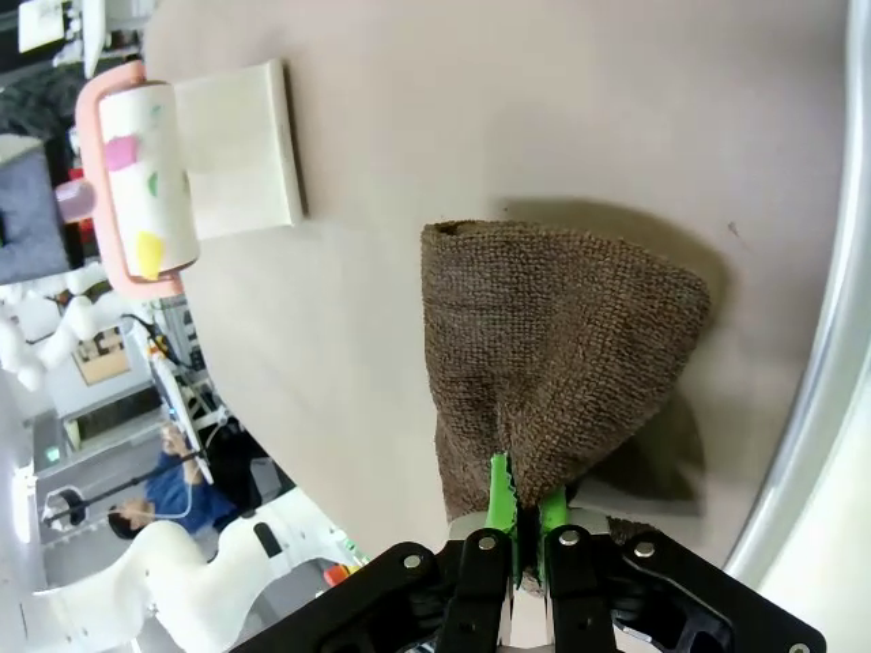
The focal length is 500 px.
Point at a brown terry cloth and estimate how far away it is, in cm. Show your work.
Position in the image: (564, 332)
Opposite edges: (563, 229), (573, 479)
Size in pixels = √((573 − 563)² + (479 − 229)²) = 250 px
Actual size ≈ 6.5 cm
Depth = focal length × actual size ÷ size in pixels = 500 × 6.5 ÷ 250 = 13.0 cm
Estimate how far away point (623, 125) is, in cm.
13.2
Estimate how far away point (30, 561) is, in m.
2.83
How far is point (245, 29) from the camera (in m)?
0.28
